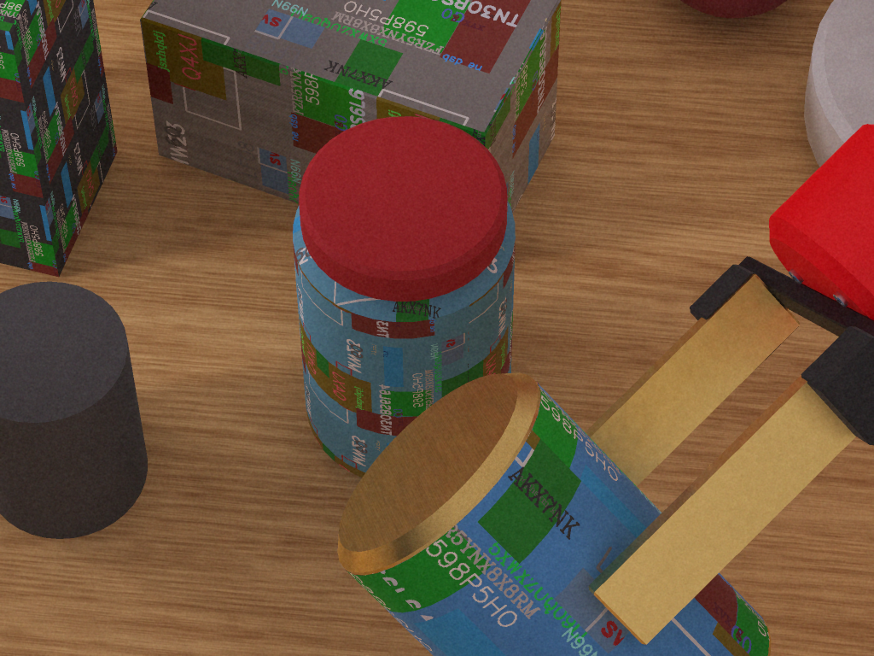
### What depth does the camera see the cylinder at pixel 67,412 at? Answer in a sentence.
Seen from the camera, the cylinder at pixel 67,412 lies at a depth of 851 mm.

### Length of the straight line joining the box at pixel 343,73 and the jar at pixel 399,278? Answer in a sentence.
The real-world distance between the box at pixel 343,73 and the jar at pixel 399,278 is approximately 129 mm.

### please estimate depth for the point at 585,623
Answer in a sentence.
In this image, the depth of the point at 585,623 is roughly 724 mm.

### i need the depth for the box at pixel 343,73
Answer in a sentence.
The range from the camera to the box at pixel 343,73 is 926 mm.

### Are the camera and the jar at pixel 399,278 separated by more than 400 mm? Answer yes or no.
Yes.

